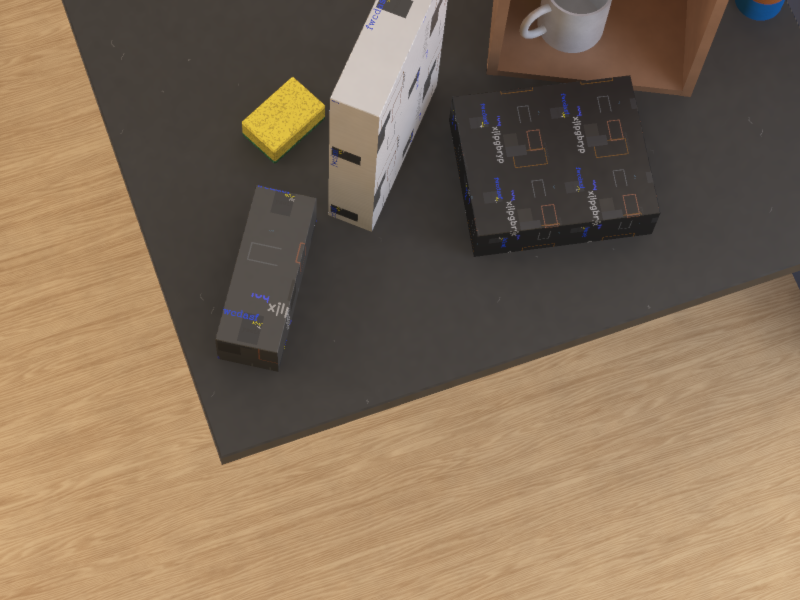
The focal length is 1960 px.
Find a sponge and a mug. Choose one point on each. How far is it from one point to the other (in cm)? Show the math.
Sponge: at (283, 120), depth ~ 230.6 cm
Mug: at (568, 23), depth ~ 231.3 cm
Offset across the image ~ 35.5 cm
Depth offset = 231.3 - 230.6 = 0.7 cm
Distance = sqrt(offset across the image**2 + depth offset**2) = sqrt(35.5**2 + 0.7**2) = 35.5 cm
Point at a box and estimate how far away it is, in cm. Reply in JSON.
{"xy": [381, 104], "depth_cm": 201.9}
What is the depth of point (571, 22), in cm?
230.9
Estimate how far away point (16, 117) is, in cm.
302.7
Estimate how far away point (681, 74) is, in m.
2.37
